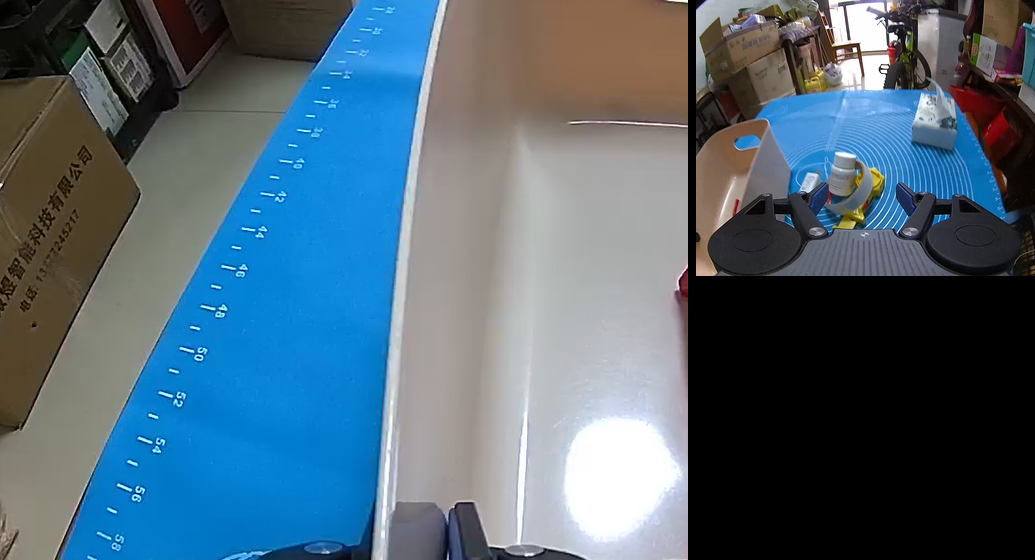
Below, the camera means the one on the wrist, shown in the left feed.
The real-world distance between pixel x=50, y=315 and pixel x=208, y=151 is approximately 33.2cm.
Measured from the camera, the farther of pixel x=530, y=431 and pixel x=216, y=385 is pixel x=216, y=385.
From where the picture was taken, pixel x=154, y=333 is about 84.4cm away.
When pixel x=681, y=407 and pixel x=208, y=151 are compared by distance to the camera, the closer is pixel x=681, y=407.
In this image, the depth of pixel x=157, y=479 is roughly 23.9cm.
The estimated distance from pixel x=154, y=333 to pixel x=157, y=479 is 62.7cm.
The range from the camera to pixel x=50, y=315 is 84.0cm.
Between pixel x=216, y=385 and pixel x=681, y=407, the distance is 16.4cm.
